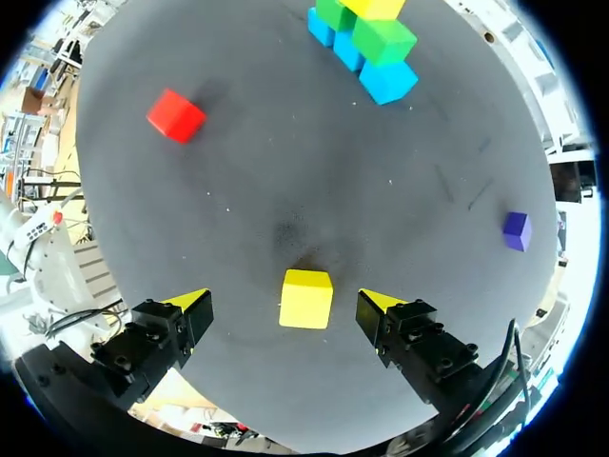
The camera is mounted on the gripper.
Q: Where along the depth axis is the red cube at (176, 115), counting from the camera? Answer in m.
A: 0.109 m
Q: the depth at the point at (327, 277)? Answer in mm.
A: 128 mm
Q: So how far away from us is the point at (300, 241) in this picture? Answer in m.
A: 0.138 m
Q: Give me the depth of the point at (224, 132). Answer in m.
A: 0.135 m
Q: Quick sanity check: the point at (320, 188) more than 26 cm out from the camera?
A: No
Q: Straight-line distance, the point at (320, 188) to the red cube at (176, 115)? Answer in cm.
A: 11.4 cm
